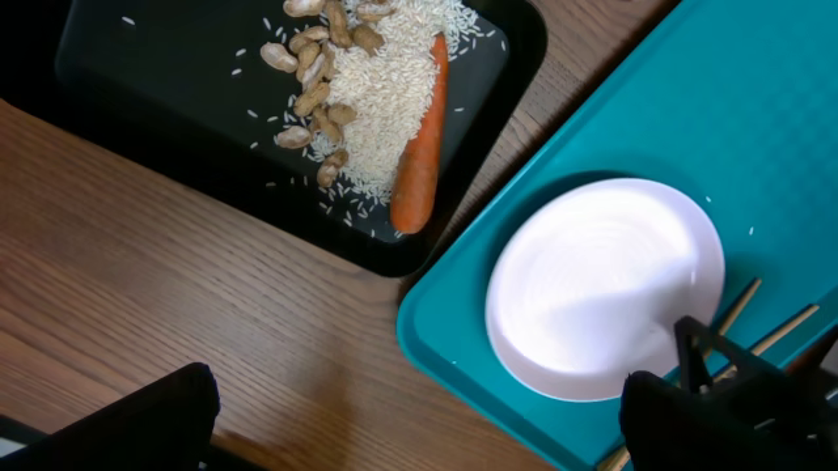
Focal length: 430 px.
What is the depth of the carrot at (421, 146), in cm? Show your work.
Actual size: about 12.9 cm
Edge pixels: (406, 233), (442, 34)
Size in pixels = sqrt((442 - 406)^2 + (233 - 34)^2) = 202 px
Depth = focal length * actual size / size in pixels = 430 * 12.9 / 202 = 27.5 cm
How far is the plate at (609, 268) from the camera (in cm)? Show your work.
Actual size: about 19.1 cm
Edge pixels: (527, 385), (679, 192)
Size in pixels = sqrt((679 - 527)^2 + (385 - 192)^2) = 246 px
Depth = focal length * actual size / size in pixels = 430 * 19.1 / 246 = 33.4 cm
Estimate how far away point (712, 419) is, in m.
0.07
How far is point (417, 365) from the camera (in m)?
0.33
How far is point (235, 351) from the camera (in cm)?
33.2
